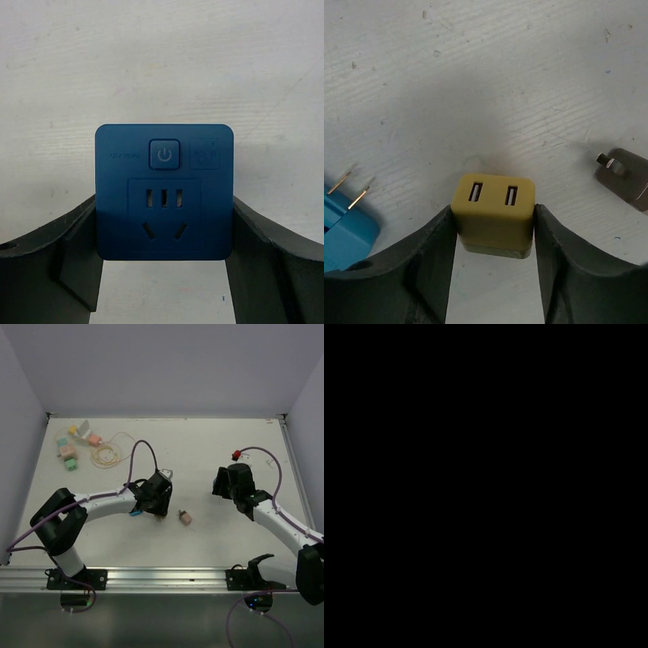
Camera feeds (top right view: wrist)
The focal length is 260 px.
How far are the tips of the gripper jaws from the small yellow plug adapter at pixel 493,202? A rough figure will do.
2 centimetres
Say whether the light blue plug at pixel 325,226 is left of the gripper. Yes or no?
yes
